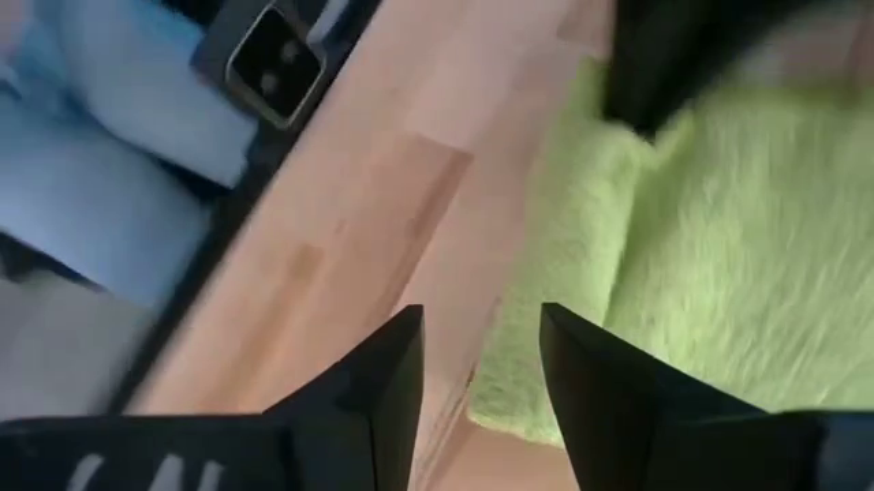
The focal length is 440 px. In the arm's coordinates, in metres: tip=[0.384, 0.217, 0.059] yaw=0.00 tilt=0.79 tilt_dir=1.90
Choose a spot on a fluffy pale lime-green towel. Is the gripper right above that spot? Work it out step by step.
Fluffy pale lime-green towel: at (699, 244)
Where the gripper would land: (518, 355)
Error right in the image ≈ 0.067 m
Error up in the image ≈ 0.036 m
Image right, in the arm's axes = (cos(yaw), sin(yaw)) = (cos(0.00), sin(0.00)) = (1.000, 0.000)
Image up, in the arm's axes = (-sin(yaw), cos(yaw)) = (0.000, 1.000)
Move = error right · image right + error up · image up = 0.067 · (1.000, 0.000) + 0.036 · (0.000, 1.000) = (0.067, 0.036) m
Target = tip + move = (0.384, 0.217) + (0.067, 0.036) = (0.451, 0.253) m
Length of the move = √(0.067² + 0.036²) = 0.076 m
Lined up (within 0.02 m)? 0.076 ≥ 0.02, so no
